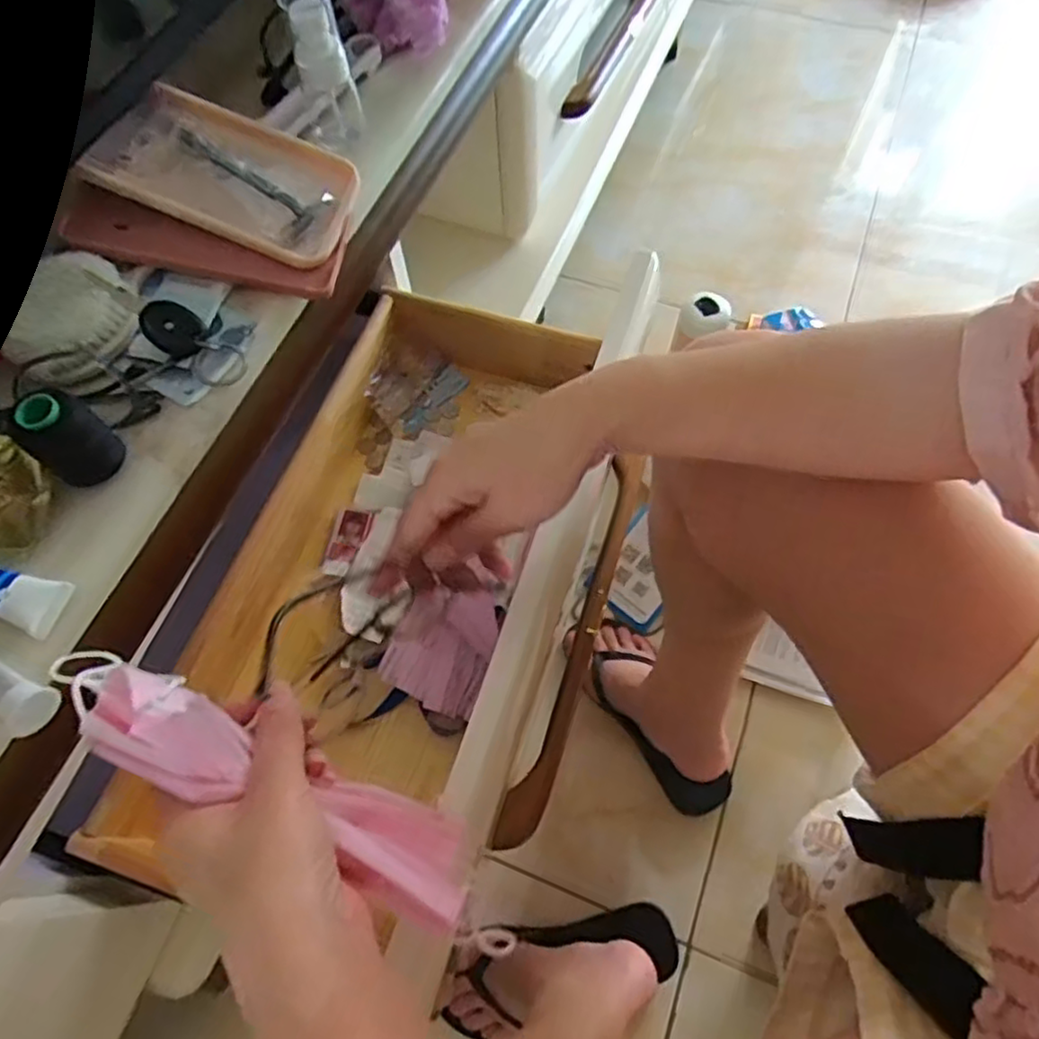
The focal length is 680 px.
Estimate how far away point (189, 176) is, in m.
0.42
